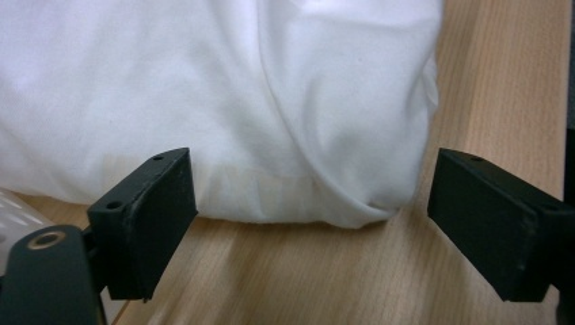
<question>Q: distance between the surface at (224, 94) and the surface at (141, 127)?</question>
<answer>1.2 in</answer>
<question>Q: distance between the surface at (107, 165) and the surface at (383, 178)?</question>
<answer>3.6 in</answer>
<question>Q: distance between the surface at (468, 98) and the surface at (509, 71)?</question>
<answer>1.0 in</answer>
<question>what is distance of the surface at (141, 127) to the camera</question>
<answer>3.9 in</answer>
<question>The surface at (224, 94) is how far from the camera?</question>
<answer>4.1 in</answer>
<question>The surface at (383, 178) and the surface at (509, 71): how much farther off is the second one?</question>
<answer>1.6 in</answer>
